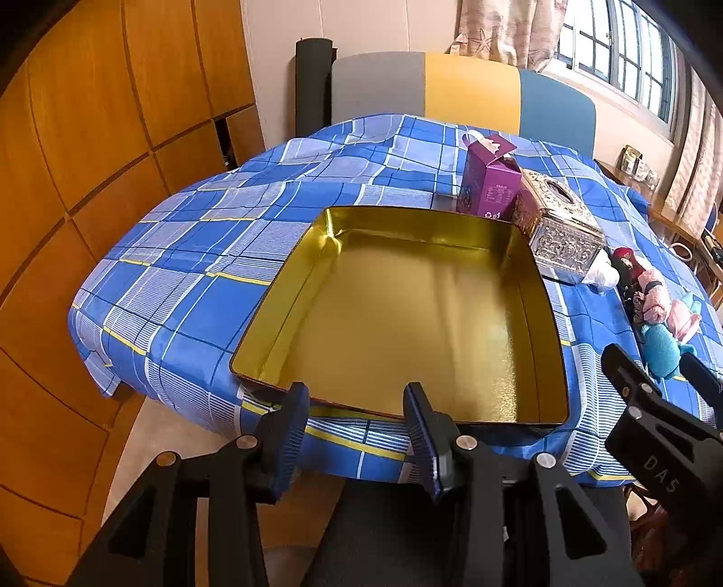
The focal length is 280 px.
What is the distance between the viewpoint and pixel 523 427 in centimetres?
15.9

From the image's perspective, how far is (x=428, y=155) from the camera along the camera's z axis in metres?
0.621

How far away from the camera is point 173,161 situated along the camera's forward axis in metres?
0.754

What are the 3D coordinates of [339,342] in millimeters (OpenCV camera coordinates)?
(-16, 27, 283)

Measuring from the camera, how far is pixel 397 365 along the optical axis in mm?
261

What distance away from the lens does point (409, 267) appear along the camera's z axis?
13.71 inches

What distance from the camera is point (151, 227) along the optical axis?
0.554 metres

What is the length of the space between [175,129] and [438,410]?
1180 mm

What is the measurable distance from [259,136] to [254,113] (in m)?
0.144

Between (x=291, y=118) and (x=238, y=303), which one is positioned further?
(x=291, y=118)

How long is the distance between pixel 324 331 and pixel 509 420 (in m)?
0.206

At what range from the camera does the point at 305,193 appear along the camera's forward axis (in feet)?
1.681

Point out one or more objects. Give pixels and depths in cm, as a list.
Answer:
- tabletop (189, 270): 39.7 cm
- gold tin tray (288, 306): 30.8 cm
- purple carton (488, 185): 32.2 cm
- ornate silver tissue box (561, 225): 26.1 cm

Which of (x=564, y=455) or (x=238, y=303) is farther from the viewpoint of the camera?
(x=238, y=303)

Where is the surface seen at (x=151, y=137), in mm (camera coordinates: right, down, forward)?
(-699, -609, 608)

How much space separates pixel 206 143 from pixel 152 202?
15.06 inches

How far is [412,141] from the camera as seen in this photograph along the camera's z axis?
643mm

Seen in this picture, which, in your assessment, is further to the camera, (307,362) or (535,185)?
(535,185)
